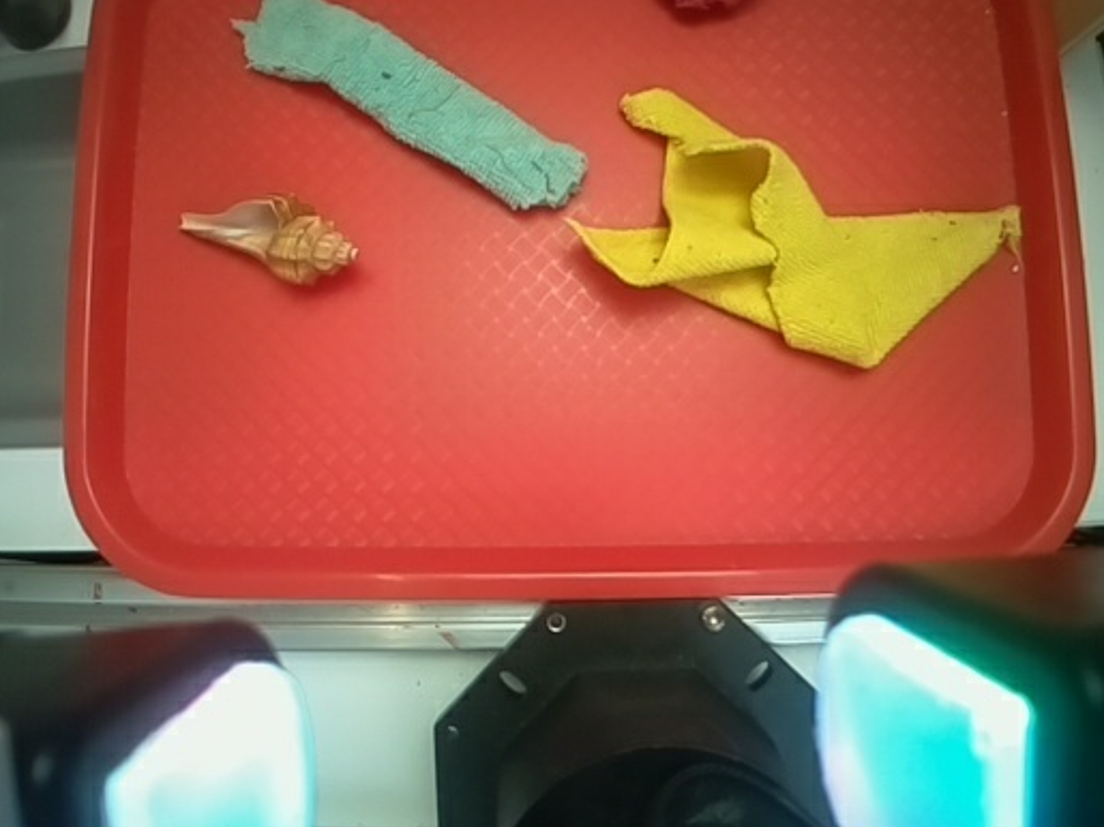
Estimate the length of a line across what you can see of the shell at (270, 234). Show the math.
Physical size ≈ 2.6 cm
Edge pixels: (258, 259), (288, 198)
Size in pixels = √((288 - 258)² + (259 - 198)²) = 68 px
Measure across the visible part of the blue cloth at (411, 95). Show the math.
Physical size ≈ 3.4 cm
Edge pixels: (390, 135), (430, 60)
Size in pixels = √((430 - 390)² + (135 - 60)²) = 85 px
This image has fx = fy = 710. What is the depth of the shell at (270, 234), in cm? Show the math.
Distance from the camera = focal length · physical size / size in pixels = 710 · 2.6 / 68 = 27.1 cm
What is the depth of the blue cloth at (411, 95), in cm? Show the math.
Distance from the camera = focal length · physical size / size in pixels = 710 · 3.4 / 85 = 28.4 cm
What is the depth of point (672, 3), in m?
0.288
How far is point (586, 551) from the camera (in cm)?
27.4
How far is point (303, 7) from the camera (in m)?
0.278
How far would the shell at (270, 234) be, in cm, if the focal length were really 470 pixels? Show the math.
Distance from the camera = focal length · physical size / size in pixels = 470 · 2.6 / 68 = 18.0 cm
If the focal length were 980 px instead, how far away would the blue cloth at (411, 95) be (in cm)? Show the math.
Distance from the camera = focal length · physical size / size in pixels = 980 · 3.4 / 85 = 39.2 cm
